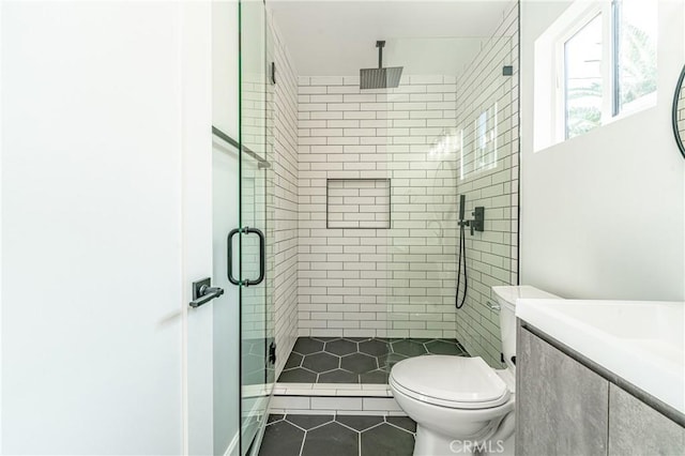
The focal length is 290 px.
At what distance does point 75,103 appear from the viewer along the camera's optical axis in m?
0.51

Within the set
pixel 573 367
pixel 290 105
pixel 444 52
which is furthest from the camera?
pixel 290 105

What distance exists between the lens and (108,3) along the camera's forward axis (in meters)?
0.57

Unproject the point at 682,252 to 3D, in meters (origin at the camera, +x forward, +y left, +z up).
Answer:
(0.85, -0.99, -0.07)

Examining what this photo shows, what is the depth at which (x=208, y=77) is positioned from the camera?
3.00 ft

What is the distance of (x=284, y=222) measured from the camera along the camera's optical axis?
2.28 metres

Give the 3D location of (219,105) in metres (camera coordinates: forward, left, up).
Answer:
(1.15, 0.48, 0.48)

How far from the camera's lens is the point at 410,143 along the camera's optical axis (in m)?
2.10

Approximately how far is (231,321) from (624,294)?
4.96ft

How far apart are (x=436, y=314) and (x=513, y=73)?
1.63 m

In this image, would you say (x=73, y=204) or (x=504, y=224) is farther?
(x=504, y=224)

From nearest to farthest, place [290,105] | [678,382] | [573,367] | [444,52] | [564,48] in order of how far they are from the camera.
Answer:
[678,382], [573,367], [564,48], [444,52], [290,105]

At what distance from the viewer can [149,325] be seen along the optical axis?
68cm

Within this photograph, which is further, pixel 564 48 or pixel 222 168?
pixel 564 48

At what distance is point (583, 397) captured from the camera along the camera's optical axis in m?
0.60

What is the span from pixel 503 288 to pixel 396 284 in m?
0.81

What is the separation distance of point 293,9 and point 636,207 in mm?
2082

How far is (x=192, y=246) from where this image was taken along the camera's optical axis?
83 centimetres

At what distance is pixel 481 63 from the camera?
6.37ft

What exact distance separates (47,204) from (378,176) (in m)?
2.49

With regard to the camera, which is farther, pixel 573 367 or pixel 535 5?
pixel 535 5

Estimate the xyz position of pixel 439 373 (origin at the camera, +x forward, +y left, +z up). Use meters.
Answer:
(1.38, -0.46, -0.69)

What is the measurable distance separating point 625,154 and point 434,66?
138cm
